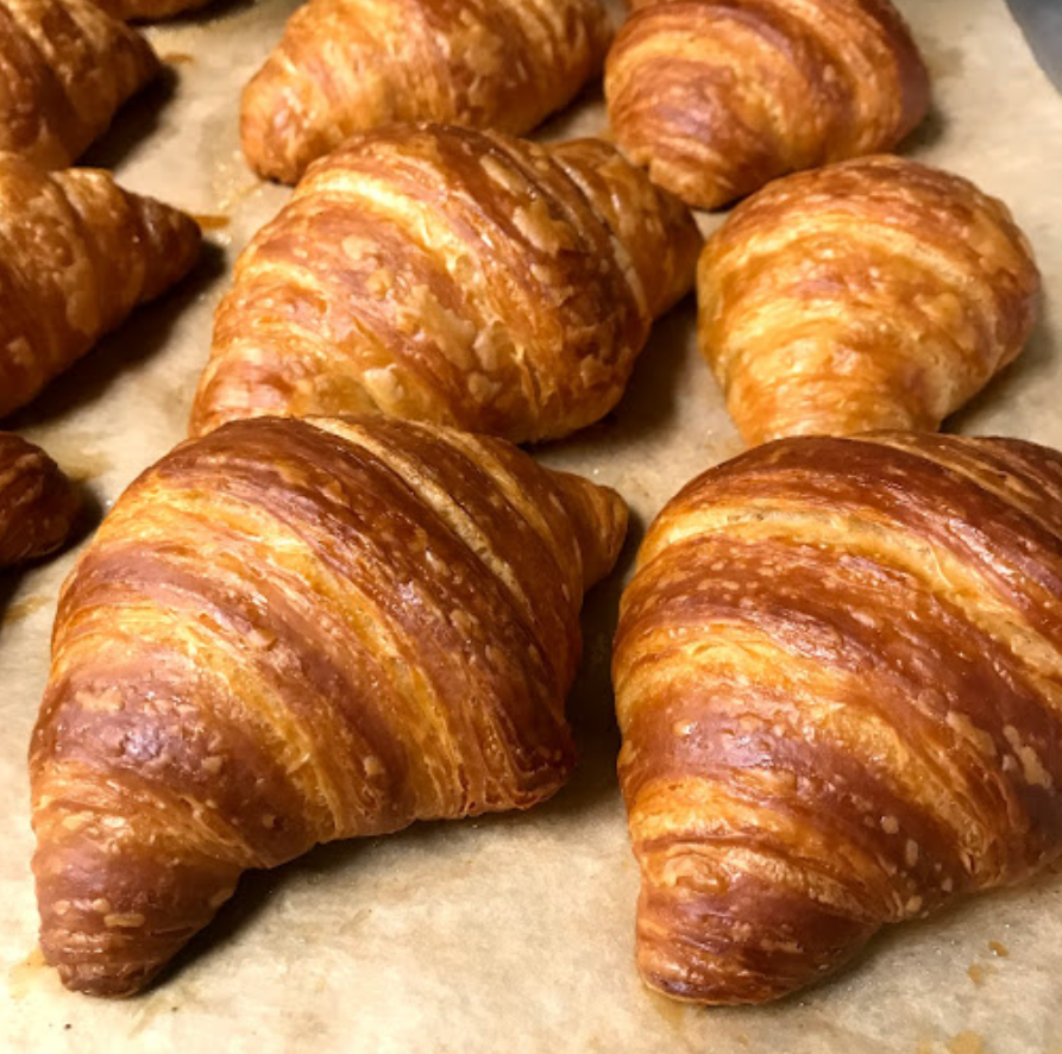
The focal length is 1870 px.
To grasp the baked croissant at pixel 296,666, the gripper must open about 3.2 inches.
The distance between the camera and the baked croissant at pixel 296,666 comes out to 13.7 inches.
